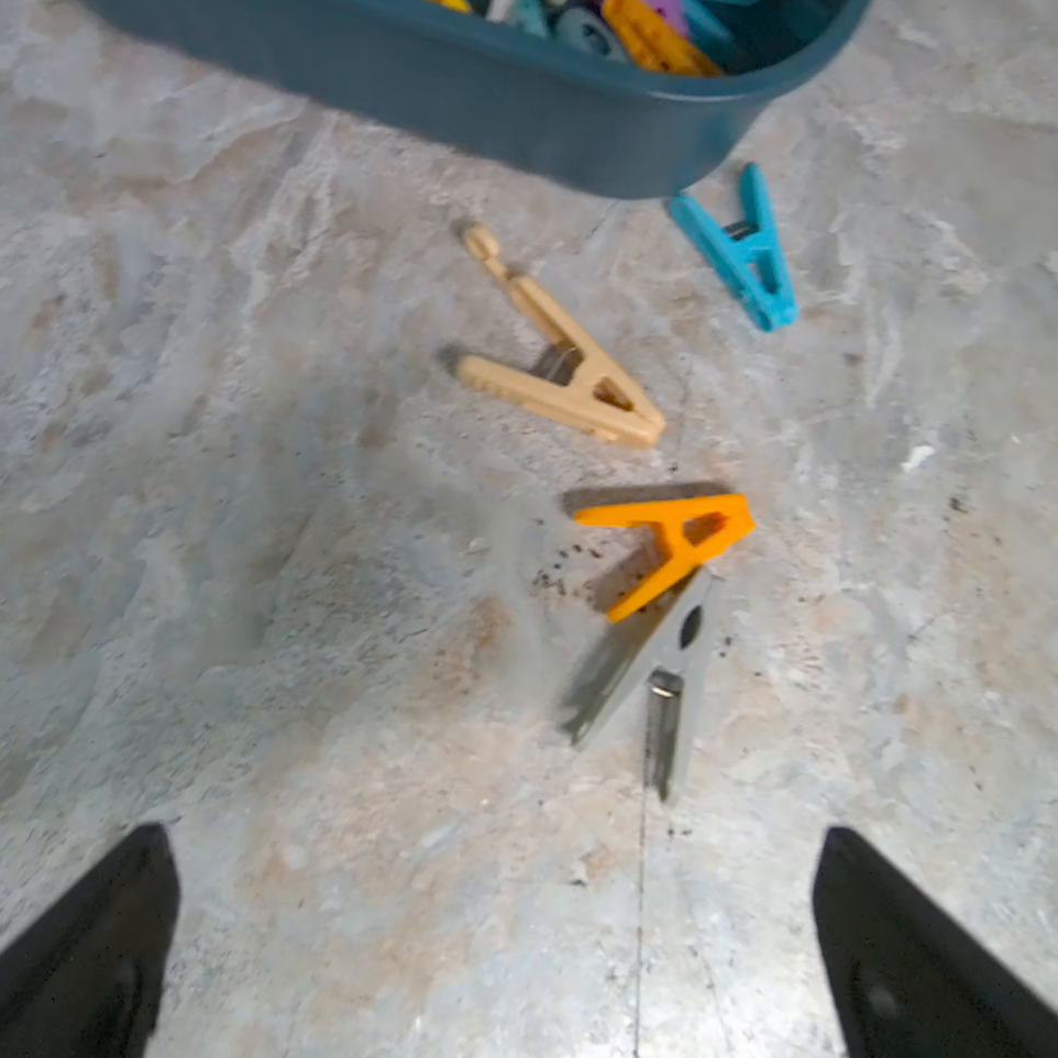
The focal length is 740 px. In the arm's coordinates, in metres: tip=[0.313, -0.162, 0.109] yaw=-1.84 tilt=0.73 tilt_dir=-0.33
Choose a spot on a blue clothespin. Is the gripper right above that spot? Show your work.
Blue clothespin: pixel (738, 252)
Where the gripper would land: (475, 739)
Error right in the picture: about 0.077 m
Error up in the picture: about 0.127 m
Picture right, in the arm's axes = (cos(yaw), sin(yaw)) = (cos(-1.84), sin(-1.84)) = (-0.266, -0.964)
Picture up, in the arm's axes = (-sin(yaw), cos(yaw)) = (0.964, -0.266)
Move = error right * picture right + error up * picture up = 0.077 * (-0.266, -0.964) + 0.127 * (0.964, -0.266) = (0.102, -0.108) m
Goal = tip + move = (0.313, -0.162) + (0.102, -0.108) = (0.415, -0.270) m
Distance to move = sqrt(0.102^2 + (-0.108)^2) = 0.149 m
Lined up (within 0.02 m)? 0.149 >= 0.02, so no
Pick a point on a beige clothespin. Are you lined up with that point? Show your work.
Beige clothespin: pixel (577, 383)
Where the gripper would land: (475, 739)
Error right in the picture: about 0.027 m
Error up in the picture: about 0.087 m
Picture right, in the arm's axes = (cos(yaw), sin(yaw)) = (cos(-1.84), sin(-1.84)) = (-0.266, -0.964)
Picture up, in the arm's axes = (-sin(yaw), cos(yaw)) = (0.964, -0.266)
Move = error right * picture right + error up * picture up = 0.027 * (-0.266, -0.964) + 0.087 * (0.964, -0.266) = (0.077, -0.049) m
Goal = tip + move = (0.313, -0.162) + (0.077, -0.049) = (0.390, -0.211) m
Distance to move = sqrt(0.077^2 + (-0.049)^2) = 0.091 m
Lined up (within 0.02 m)? 0.091 >= 0.02, so no
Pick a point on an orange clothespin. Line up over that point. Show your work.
Orange clothespin: pixel (672, 541)
Where the gripper would land: (475, 739)
Error right in the picture: about 0.052 m
Error up in the picture: about 0.048 m
Picture right, in the arm's axes = (cos(yaw), sin(yaw)) = (cos(-1.84), sin(-1.84)) = (-0.266, -0.964)
Picture up, in the arm's axes = (-sin(yaw), cos(yaw)) = (0.964, -0.266)
Move = error right * picture right + error up * picture up = 0.052 * (-0.266, -0.964) + 0.048 * (0.964, -0.266) = (0.032, -0.063) m
Goal = tip + move = (0.313, -0.162) + (0.032, -0.063) = (0.345, -0.225) m
Distance to move = sqrt(0.032^2 + (-0.063)^2) = 0.071 m
Lined up already (within 0.02 m)? 0.071 >= 0.02, so no
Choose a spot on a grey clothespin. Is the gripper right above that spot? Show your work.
Grey clothespin: pixel (650, 678)
Where the gripper would land: (475, 739)
Error right in the picture: about 0.046 m
Error up in the picture: about 0.015 m
Picture right, in the arm's axes = (cos(yaw), sin(yaw)) = (cos(-1.84), sin(-1.84)) = (-0.266, -0.964)
Picture up, in the arm's axes = (-sin(yaw), cos(yaw)) = (0.964, -0.266)
Move = error right * picture right + error up * picture up = 0.046 * (-0.266, -0.964) + 0.015 * (0.964, -0.266) = (0.002, -0.048) m
Goal = tip + move = (0.313, -0.162) + (0.002, -0.048) = (0.315, -0.210) m
Distance to move = sqrt(0.002^2 + (-0.048)^2) = 0.048 m
Lined up (within 0.02 m)? 0.048 >= 0.02, so no
